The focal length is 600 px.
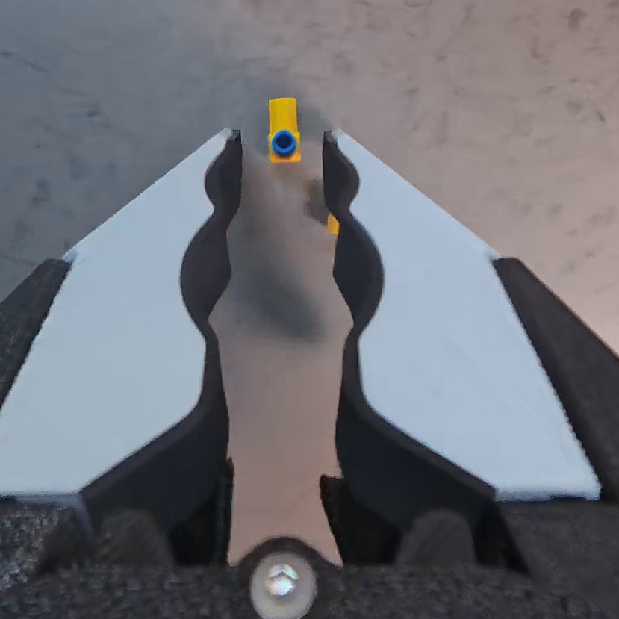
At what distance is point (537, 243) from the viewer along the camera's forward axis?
15.9 centimetres

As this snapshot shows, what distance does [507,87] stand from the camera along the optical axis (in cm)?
14.9

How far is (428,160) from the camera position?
0.15 meters

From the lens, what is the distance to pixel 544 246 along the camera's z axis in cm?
15.9

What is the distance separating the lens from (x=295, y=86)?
147 mm

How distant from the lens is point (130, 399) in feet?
0.24

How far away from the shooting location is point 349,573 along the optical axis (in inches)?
2.29

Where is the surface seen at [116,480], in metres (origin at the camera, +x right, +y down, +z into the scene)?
(-0.021, 0.017, 0.068)

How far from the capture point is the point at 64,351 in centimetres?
8.0

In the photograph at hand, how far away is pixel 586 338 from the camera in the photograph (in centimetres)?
8.4

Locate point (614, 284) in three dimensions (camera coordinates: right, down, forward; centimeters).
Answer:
(7.9, -0.9, 16.2)

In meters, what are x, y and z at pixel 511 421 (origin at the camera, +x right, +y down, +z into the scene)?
(0.023, 0.012, 0.075)
